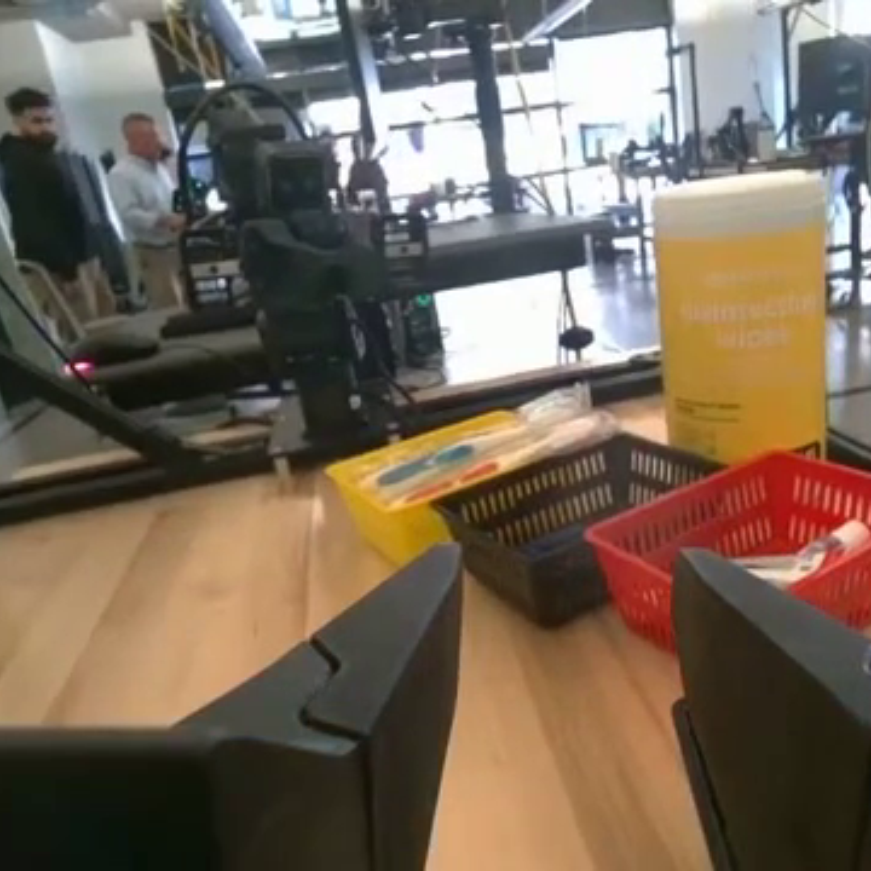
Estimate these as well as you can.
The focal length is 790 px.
Advance the TCP 20 cm along its approach direction: would it remain short of the red basket at <760, 509>? (yes/no) yes
Give the horizontal offset in the image from the fingertips to the red basket at <760, 509>. In centimeters, please. Just the number. Count right as positive. 13.9
How much do the fingers need to go left or right to get in line with the black basket at <518, 518>, in centimeters? Just the number. Count right as positive. -0.5
how far ahead of the gripper tips is the black basket at <518, 518> along its axis
In centimeters, please. Just the number. 36.4
